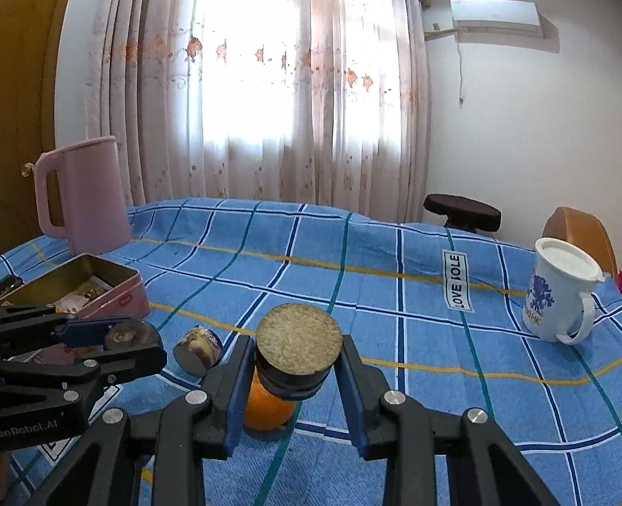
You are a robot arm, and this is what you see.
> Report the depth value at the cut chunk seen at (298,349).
10.1 centimetres
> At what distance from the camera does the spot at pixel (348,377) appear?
8.9 centimetres
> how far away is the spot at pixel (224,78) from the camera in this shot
104.8 centimetres
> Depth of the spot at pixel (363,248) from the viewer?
38.0 centimetres
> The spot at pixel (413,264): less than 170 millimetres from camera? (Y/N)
N
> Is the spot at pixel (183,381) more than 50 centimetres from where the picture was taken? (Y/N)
N
